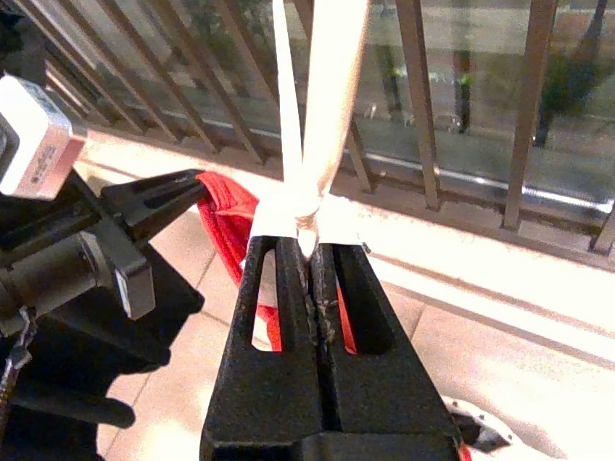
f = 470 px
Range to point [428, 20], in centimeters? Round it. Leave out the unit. 54
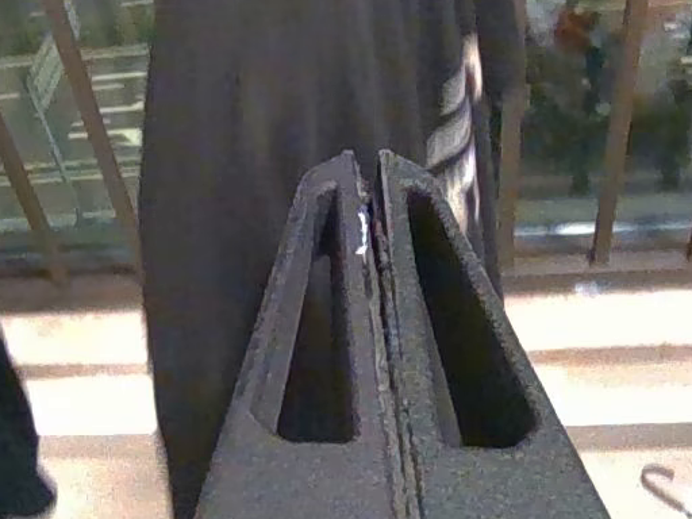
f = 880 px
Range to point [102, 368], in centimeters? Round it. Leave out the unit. 125
